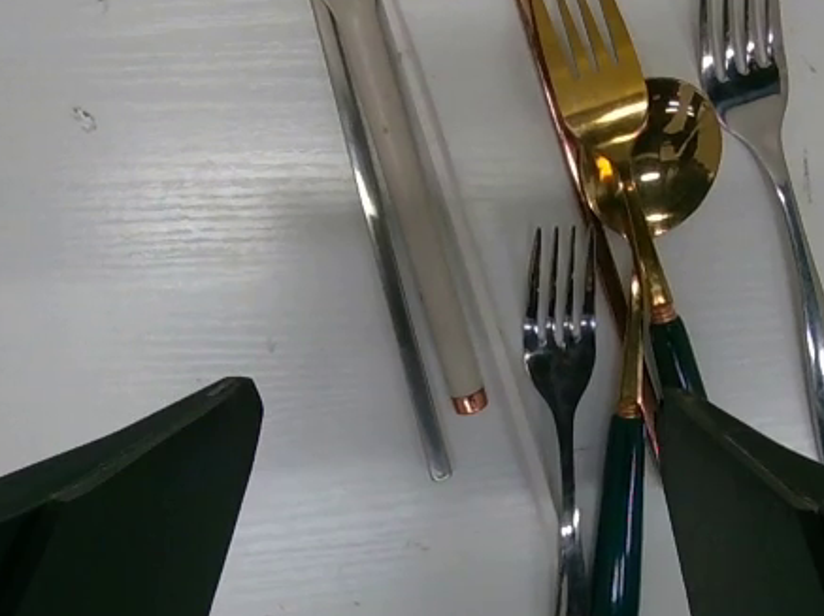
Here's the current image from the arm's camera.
### In a left-right mirrored copy of the photo, which side of the larger silver fork seen at 743,70 is the smaller silver fork seen at 560,349 on, left or right?
right

### If grasping right here misses the larger silver fork seen at 743,70, should the retry be further to the right or left in the camera view?
right

### Would the smaller silver fork seen at 560,349 have to move leftward in the picture to reach its centre?
yes

